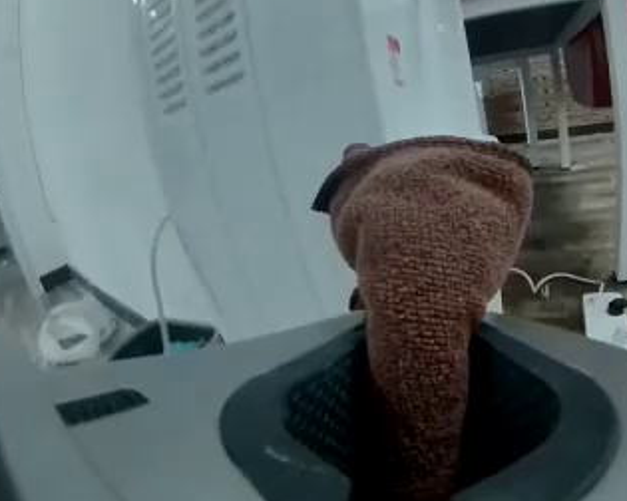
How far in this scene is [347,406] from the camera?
88mm

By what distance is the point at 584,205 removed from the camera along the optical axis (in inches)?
33.19

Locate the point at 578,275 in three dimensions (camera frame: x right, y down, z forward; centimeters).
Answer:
(66.8, 11.2, 60.0)

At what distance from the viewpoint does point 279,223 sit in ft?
0.698

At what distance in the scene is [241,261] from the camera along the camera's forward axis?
265mm

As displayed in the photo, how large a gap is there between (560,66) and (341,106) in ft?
5.740

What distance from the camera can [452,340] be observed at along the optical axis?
7.2 cm

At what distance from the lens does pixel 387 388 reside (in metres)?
0.081

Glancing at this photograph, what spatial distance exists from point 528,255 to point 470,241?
0.916 meters

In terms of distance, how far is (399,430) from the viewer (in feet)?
0.274

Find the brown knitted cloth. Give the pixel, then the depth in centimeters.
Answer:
(428, 239), 7.0 centimeters

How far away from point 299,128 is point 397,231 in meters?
0.117

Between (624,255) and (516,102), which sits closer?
(624,255)

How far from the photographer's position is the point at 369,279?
0.262 ft

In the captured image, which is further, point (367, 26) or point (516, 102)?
point (516, 102)

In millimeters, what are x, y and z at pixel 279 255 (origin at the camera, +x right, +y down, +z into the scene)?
(-24, 4, 229)

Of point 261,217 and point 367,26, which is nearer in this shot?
point 367,26

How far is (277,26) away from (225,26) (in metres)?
0.050
